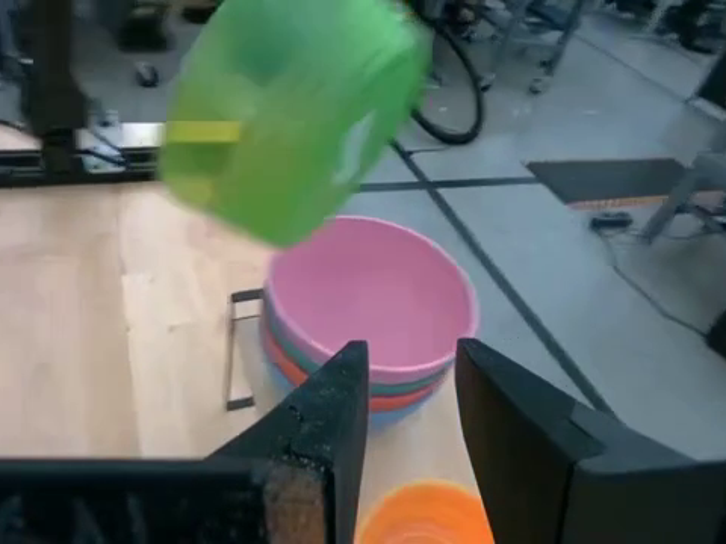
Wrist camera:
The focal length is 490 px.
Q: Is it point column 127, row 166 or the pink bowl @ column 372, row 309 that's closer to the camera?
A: the pink bowl @ column 372, row 309
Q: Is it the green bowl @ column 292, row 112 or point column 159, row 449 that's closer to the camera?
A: the green bowl @ column 292, row 112
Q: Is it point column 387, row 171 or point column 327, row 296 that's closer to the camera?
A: point column 327, row 296
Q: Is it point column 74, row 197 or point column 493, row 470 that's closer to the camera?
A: point column 493, row 470
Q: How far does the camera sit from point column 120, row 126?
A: 33 in
